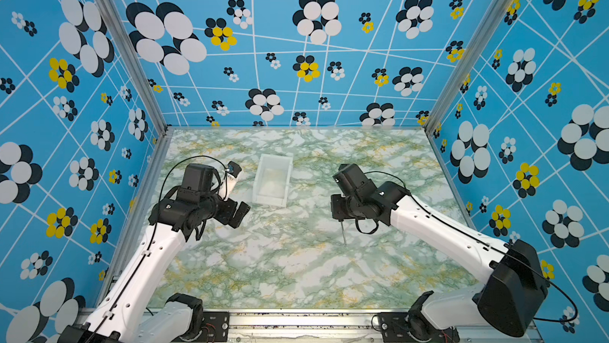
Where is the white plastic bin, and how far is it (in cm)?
(274, 170), 107.8 cm
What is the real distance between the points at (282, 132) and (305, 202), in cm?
35.4
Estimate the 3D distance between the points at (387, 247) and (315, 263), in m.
0.24
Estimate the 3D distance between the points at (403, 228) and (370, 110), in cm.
74.3
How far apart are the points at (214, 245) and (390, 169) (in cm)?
71.0
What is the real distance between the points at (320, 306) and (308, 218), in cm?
27.0
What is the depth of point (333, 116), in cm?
123.1
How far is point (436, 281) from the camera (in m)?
0.83
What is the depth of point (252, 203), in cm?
98.2
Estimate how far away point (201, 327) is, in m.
0.74
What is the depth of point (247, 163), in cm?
110.9
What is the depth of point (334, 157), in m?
1.13
